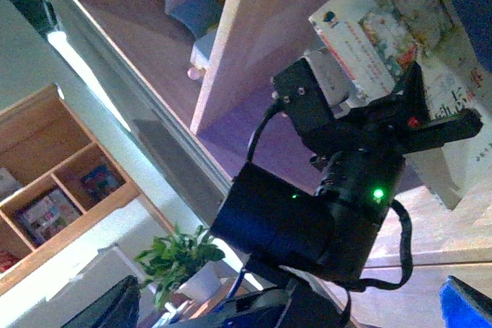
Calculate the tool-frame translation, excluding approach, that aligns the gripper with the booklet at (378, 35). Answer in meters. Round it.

right 0.09 meters / up 0.04 meters

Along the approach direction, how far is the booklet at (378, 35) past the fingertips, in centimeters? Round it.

27 centimeters

